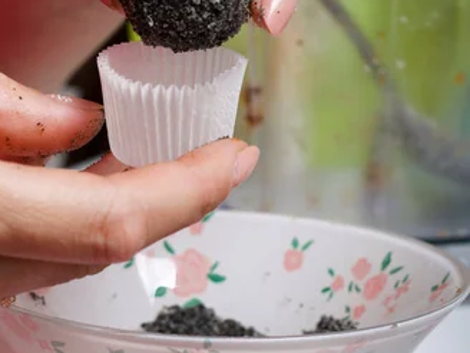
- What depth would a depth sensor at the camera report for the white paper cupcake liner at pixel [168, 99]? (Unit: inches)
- 17.3 inches
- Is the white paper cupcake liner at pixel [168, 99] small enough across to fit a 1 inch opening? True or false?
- false
